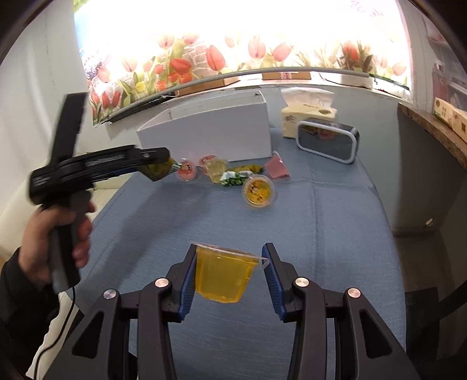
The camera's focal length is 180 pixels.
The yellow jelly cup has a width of 4.7cm.
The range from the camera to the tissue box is 35.8cm.
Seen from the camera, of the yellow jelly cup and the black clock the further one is the black clock.
